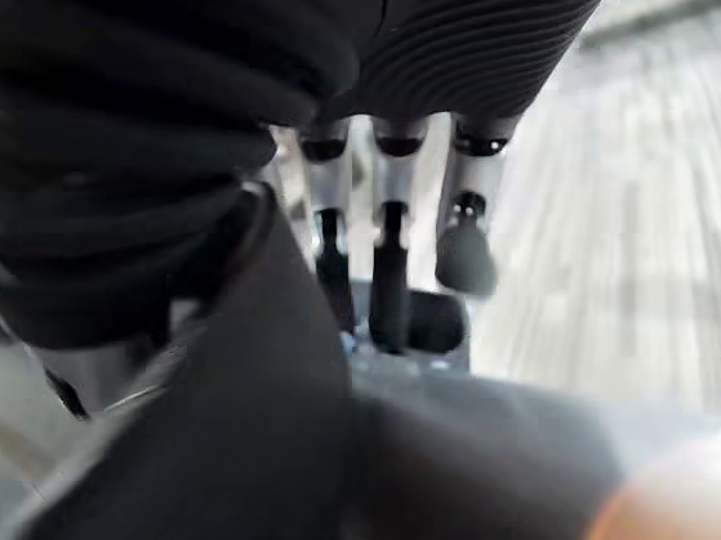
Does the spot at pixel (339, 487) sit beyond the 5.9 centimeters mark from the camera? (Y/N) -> Y.
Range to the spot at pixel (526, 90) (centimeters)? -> Approximately 9.5 centimeters.
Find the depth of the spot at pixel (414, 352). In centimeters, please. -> Approximately 18.2 centimeters.
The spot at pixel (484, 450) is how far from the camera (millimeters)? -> Approximately 100 millimeters.
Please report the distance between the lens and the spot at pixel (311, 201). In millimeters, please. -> Approximately 146 millimeters.
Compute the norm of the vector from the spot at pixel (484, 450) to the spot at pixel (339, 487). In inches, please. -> Approximately 1.5 inches.
